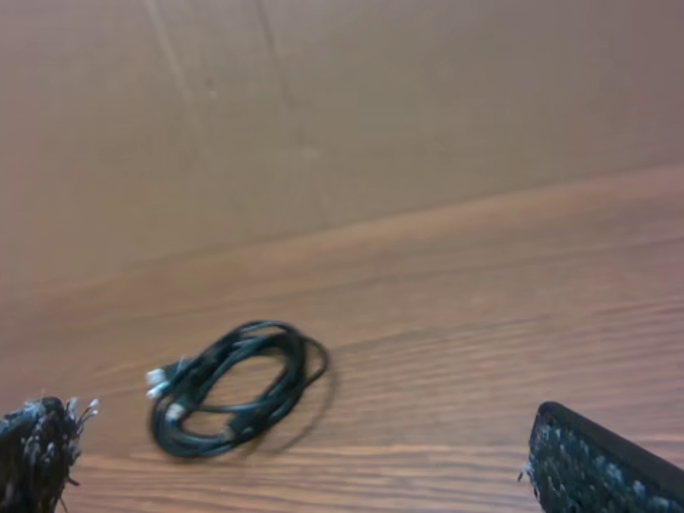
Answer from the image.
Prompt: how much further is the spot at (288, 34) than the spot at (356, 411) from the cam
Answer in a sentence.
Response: The depth offset of the spot at (288, 34) relative to the spot at (356, 411) is 8.0 inches.

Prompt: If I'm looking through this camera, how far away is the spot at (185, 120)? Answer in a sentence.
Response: By my estimate, the spot at (185, 120) is 24.4 inches from the camera.

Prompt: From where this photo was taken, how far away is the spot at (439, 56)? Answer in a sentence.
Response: The spot at (439, 56) lies at roughly 21.2 inches from the camera.

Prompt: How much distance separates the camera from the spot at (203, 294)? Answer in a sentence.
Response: Seen from the camera, the spot at (203, 294) lies at a depth of 23.1 inches.

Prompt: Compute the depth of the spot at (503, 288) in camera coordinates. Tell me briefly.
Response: The depth of the spot at (503, 288) is 17.0 inches.

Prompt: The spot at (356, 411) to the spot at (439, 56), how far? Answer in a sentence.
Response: The distance of the spot at (356, 411) from the spot at (439, 56) is about 16.1 inches.

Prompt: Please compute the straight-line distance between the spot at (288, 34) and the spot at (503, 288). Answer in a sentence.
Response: The spot at (288, 34) and the spot at (503, 288) are 15.0 inches apart.

